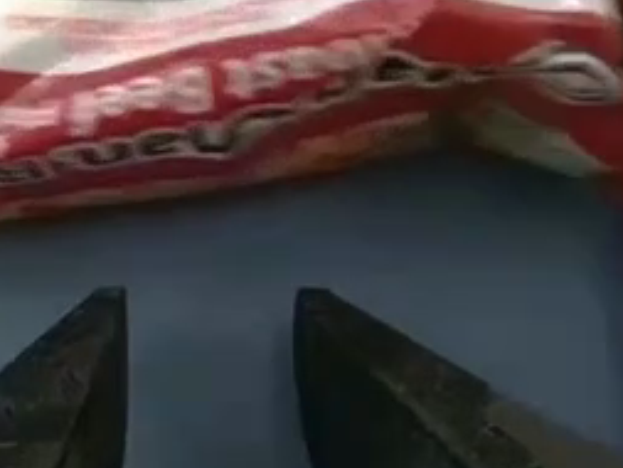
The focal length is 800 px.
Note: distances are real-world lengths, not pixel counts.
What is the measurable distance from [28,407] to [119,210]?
0.052 metres

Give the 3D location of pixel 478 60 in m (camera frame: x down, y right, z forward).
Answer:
(-0.020, 0.018, 0.095)

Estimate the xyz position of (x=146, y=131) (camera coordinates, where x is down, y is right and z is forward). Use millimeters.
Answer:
(-12, -19, 91)

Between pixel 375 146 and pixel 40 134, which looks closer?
pixel 40 134

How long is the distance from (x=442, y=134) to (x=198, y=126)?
0.036 metres

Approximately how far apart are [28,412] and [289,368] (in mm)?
50

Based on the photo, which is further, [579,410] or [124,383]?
[579,410]

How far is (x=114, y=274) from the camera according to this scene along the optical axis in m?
0.113

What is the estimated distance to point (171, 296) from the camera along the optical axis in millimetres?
113

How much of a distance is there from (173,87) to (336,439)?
43 mm

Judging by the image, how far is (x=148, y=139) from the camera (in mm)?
92

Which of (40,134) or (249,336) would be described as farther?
(249,336)

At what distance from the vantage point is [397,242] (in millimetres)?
122

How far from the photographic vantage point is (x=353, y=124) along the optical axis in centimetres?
10.3

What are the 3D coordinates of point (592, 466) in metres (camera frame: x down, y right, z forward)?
(0.018, 0.021, 0.068)

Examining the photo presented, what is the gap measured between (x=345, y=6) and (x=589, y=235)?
57 mm

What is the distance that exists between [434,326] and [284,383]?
0.075 feet

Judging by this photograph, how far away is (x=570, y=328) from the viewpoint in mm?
121

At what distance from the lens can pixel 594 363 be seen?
0.120 meters

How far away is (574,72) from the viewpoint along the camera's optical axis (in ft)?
0.323

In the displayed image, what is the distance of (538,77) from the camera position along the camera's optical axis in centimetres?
9.9
